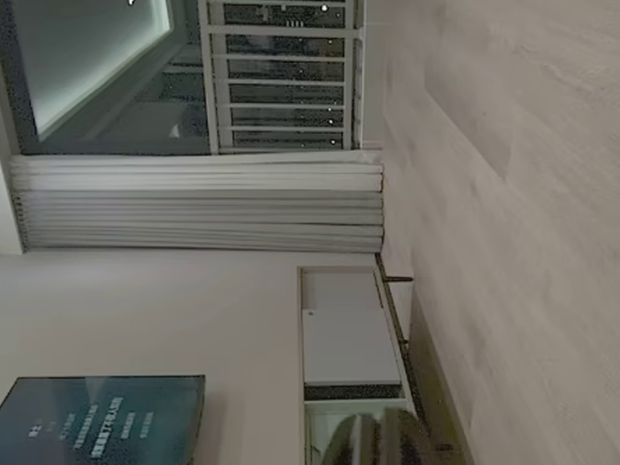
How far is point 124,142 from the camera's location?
462.8 centimetres

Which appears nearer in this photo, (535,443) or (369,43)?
(535,443)

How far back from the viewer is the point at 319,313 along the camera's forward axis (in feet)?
8.442

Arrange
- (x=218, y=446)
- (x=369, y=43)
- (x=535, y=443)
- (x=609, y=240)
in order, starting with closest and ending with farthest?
(x=609, y=240), (x=535, y=443), (x=218, y=446), (x=369, y=43)

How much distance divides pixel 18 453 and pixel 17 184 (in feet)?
7.354

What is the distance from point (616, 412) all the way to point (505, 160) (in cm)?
77.5

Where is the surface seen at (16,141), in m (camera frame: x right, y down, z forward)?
(-1.807, -0.546, 4.551)

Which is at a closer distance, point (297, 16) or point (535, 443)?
point (535, 443)

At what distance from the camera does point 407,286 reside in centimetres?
323.6

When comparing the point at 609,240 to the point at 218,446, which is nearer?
the point at 609,240

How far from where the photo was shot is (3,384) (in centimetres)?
296.5

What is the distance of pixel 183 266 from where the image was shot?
13.220ft

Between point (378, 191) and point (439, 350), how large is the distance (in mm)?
1618

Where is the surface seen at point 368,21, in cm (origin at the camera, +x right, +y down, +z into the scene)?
(33.3, -115.1, 396.7)

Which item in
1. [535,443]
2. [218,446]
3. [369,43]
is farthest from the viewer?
[369,43]

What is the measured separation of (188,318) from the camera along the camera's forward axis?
3.451 metres

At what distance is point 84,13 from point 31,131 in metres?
0.824

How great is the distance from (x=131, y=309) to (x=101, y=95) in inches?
64.58

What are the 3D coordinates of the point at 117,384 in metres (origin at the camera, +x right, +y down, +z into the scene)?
(-0.750, 0.604, 2.738)

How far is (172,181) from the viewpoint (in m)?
4.124

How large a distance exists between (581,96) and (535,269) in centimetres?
38.8

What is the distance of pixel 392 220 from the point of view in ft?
12.178

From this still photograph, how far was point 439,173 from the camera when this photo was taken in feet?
8.183
